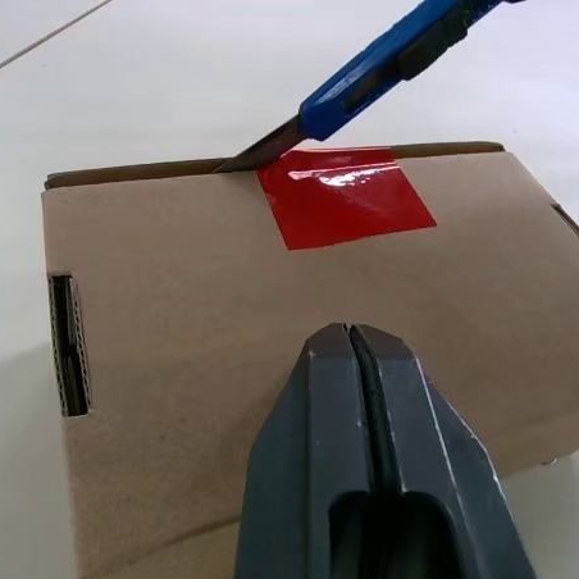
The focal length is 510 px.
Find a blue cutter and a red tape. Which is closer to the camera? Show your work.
Blue cutter: at (437, 24), depth ≈ 11.4 cm
Red tape: at (329, 197), depth ≈ 14.0 cm
Compare the depths: 11.4 < 14.0
Answer: blue cutter
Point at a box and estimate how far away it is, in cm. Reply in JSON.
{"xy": [187, 310], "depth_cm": 10.7}
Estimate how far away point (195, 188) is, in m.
0.132
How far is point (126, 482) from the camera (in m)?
0.083
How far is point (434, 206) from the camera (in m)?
0.147
